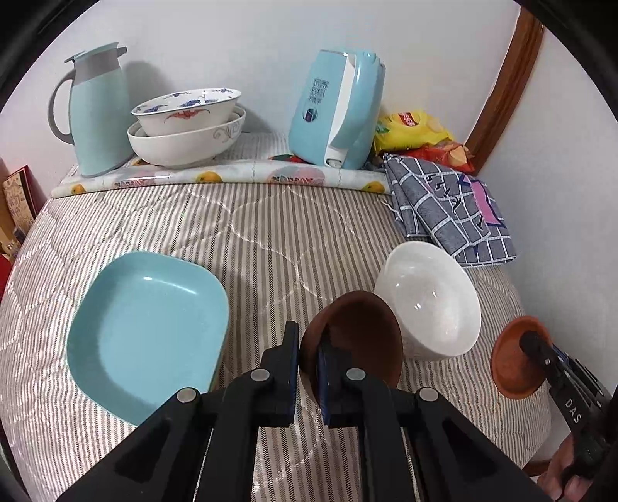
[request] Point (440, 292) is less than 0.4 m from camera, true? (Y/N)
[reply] Y.
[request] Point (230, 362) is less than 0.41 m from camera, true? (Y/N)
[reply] Y.
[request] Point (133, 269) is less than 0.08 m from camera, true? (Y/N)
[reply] N.
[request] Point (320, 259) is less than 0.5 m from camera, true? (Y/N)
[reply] Y.
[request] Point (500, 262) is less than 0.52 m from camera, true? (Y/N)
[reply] Y.
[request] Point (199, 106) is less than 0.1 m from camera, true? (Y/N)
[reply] N.
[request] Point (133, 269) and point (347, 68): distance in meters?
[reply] approx 0.357 m
